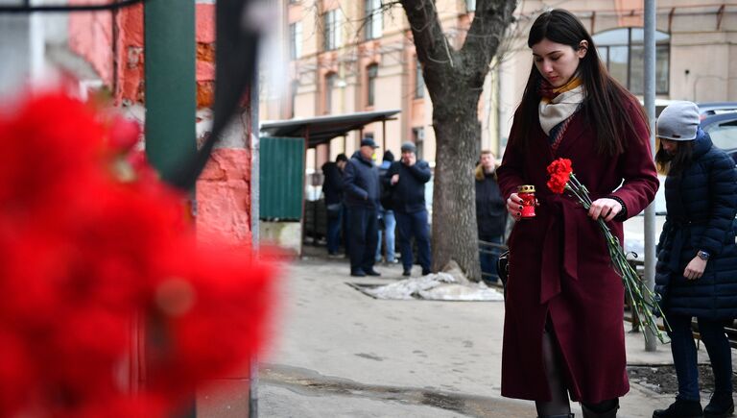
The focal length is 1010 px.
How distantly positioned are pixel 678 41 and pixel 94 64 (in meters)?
30.0

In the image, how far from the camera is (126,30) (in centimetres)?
330

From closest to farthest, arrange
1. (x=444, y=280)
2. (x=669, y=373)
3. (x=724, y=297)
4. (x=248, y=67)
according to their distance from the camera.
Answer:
(x=248, y=67) < (x=724, y=297) < (x=669, y=373) < (x=444, y=280)

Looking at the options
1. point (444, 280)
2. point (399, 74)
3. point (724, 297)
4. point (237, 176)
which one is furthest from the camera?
point (399, 74)

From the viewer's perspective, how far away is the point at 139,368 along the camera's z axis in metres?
0.95

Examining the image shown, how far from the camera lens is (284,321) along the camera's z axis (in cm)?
97

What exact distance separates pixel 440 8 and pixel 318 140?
11.5m

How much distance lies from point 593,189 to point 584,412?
88 centimetres

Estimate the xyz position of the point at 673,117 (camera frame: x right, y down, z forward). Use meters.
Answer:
(1.71, -0.51, 5.65)

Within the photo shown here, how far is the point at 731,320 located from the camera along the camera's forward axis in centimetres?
572

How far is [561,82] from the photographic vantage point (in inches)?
156

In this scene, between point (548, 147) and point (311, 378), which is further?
point (311, 378)

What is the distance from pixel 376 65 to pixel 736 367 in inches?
1290

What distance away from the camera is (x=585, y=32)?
3.95 metres

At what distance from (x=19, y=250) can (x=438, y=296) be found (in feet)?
34.0

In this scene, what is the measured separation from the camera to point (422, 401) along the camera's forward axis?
5.90 metres

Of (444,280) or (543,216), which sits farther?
(444,280)

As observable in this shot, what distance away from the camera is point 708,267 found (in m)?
5.70

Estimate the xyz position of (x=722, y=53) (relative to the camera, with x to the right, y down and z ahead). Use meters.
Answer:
(10.42, -4.58, 29.67)

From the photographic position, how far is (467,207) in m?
12.0

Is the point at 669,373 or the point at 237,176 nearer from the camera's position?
the point at 237,176

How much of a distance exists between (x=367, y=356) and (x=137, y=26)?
14.1 feet

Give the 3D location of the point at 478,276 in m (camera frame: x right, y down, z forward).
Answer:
(1.29, 0.79, 11.84)
